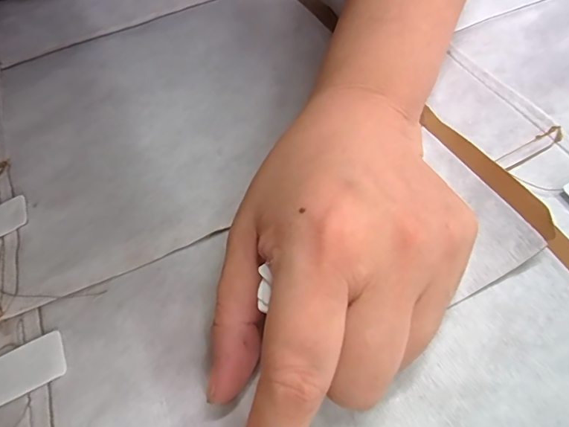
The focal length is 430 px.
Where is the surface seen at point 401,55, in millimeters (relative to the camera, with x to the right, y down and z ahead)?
(49, -67, 178)

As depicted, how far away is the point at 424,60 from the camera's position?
18.3 cm

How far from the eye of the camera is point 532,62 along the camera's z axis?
9.41 inches

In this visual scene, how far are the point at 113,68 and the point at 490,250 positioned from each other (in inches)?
9.26

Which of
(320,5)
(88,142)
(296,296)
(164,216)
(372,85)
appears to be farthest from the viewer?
(320,5)

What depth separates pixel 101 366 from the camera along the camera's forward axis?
0.164 metres

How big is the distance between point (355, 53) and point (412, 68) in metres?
0.026

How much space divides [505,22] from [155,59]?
0.714 ft

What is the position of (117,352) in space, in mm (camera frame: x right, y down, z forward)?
(-64, 53, 166)

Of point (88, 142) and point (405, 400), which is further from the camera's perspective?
point (88, 142)

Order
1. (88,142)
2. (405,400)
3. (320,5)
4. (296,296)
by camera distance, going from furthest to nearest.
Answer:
(320,5), (88,142), (405,400), (296,296)

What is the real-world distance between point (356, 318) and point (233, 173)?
0.111 meters

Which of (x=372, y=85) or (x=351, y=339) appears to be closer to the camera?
(x=351, y=339)

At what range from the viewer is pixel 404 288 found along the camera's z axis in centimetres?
12.6

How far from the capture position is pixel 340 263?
12.1 cm

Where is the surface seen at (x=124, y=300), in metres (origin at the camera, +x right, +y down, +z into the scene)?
(-0.065, 0.036, 0.178)

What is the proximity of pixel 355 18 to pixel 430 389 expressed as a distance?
0.500 ft

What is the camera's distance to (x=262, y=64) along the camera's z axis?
0.257 metres

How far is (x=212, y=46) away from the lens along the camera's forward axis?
10.70 inches

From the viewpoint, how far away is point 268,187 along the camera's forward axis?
0.153 meters

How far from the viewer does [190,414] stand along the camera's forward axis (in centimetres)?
15.3

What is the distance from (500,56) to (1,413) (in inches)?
11.57
